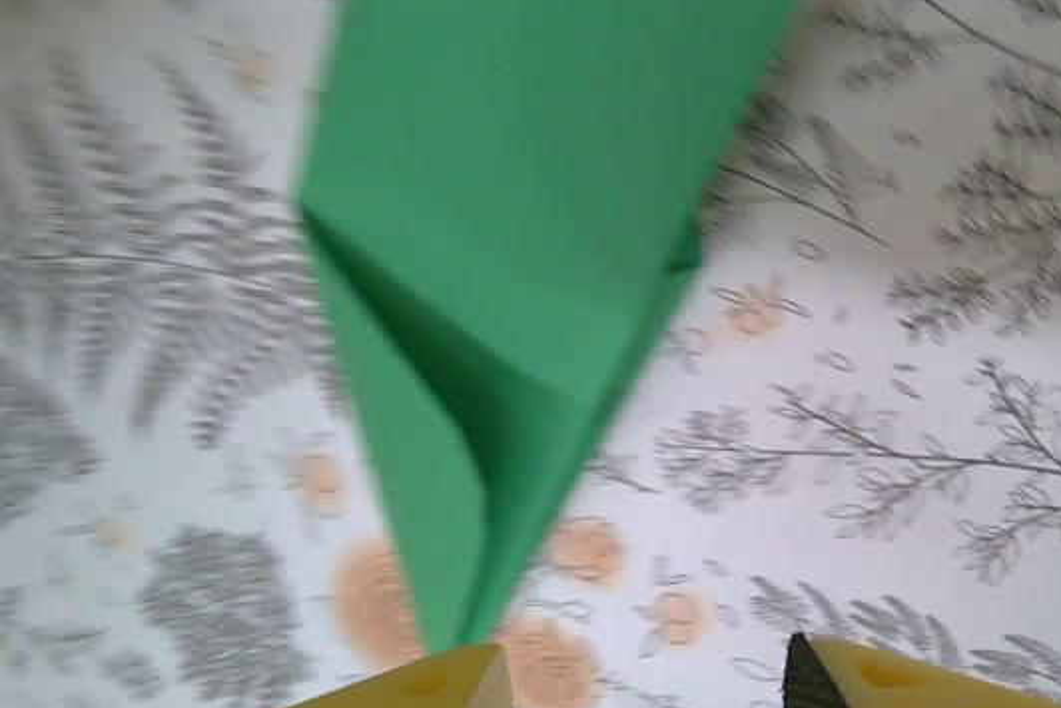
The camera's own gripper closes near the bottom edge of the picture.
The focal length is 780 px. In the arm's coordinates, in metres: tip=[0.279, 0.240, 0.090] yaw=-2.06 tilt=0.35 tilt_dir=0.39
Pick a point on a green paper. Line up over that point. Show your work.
Green paper: at (547, 60)
Spot straight below the gripper: (749, 460)
Gap right in the picture ≈ -0.038 m
Gap up in the picture ≈ 0.082 m
Picture right, in the arm's axes = (cos(yaw), sin(yaw)) = (cos(-2.06), sin(-2.06)) = (-0.470, -0.883)
Picture up, in the arm's axes = (-sin(yaw), cos(yaw)) = (0.883, -0.470)
Move = gap right × picture right + gap up × picture up = -0.038 × (-0.470, -0.883) + 0.082 × (0.883, -0.470) = (0.090, -0.005) m
Goal = tip + move = (0.279, 0.240) + (0.090, -0.005) = (0.369, 0.235) m
Distance to move = √(0.090² + (-0.005)²) = 0.090 m
Lined up before moving (within 0.02 m)? 0.090 ≥ 0.02, so no
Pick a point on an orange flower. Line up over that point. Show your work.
Orange flower: at (551, 663)
Spot straight below the gripper: (749, 460)
Gap right in the picture ≈ -0.050 m
Gap up in the picture ≈ -0.058 m
Picture right, in the arm's axes = (cos(yaw), sin(yaw)) = (cos(-2.06), sin(-2.06)) = (-0.470, -0.883)
Picture up, in the arm's axes = (-sin(yaw), cos(yaw)) = (0.883, -0.470)
Move = gap right × picture right + gap up × picture up = -0.050 × (-0.470, -0.883) + (-0.058) × (0.883, -0.470) = (-0.028, 0.071) m
Goal = tip + move = (0.279, 0.240) + (-0.028, 0.071) = (0.251, 0.311) m
Distance to move = √((-0.028)² + 0.071²) = 0.076 m
Lined up before moving (within 0.02 m)? 0.076 ≥ 0.02, so no
